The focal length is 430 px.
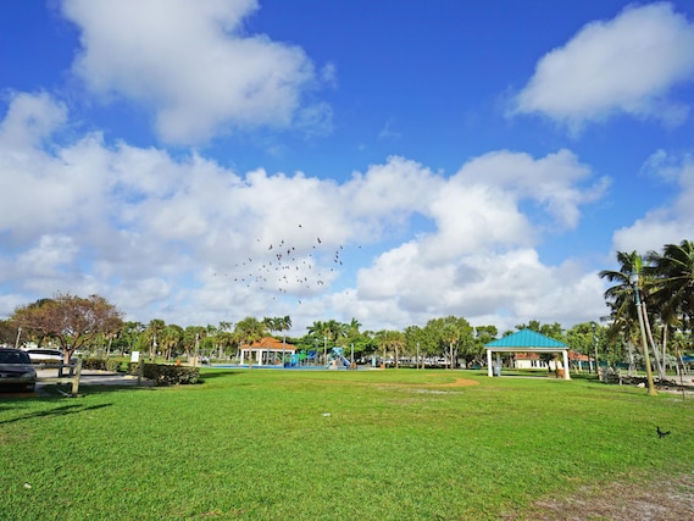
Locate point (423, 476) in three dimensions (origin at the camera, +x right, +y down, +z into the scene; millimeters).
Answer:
(1149, 3241, 6529)

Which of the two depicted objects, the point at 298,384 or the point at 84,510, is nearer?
the point at 84,510

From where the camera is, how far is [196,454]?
7402 mm

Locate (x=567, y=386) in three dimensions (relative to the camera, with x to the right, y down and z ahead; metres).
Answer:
(16.15, 9.22, 32.03)

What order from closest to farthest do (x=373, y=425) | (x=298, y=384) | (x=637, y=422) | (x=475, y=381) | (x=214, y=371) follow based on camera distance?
(x=373, y=425)
(x=637, y=422)
(x=298, y=384)
(x=475, y=381)
(x=214, y=371)

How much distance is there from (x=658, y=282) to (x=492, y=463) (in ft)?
107

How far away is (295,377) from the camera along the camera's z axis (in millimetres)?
37219

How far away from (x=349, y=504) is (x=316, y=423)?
6.07 metres

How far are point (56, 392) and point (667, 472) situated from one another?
1851 centimetres

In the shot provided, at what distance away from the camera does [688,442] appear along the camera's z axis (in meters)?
10.1

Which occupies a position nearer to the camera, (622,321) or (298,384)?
(298,384)

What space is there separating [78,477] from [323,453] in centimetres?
382

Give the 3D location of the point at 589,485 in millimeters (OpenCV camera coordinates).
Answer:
(3587, 3324, 6474)

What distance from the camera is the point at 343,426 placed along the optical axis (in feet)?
35.4

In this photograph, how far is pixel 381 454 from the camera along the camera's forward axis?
781cm

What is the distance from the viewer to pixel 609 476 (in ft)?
22.9

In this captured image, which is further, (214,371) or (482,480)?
(214,371)

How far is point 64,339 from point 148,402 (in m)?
23.3

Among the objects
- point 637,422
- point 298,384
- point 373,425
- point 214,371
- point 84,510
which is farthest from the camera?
point 214,371

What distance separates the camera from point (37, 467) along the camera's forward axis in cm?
614

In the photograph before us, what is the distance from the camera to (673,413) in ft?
52.9

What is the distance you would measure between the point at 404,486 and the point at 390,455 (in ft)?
5.74

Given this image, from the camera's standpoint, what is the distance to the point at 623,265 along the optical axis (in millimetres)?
42510
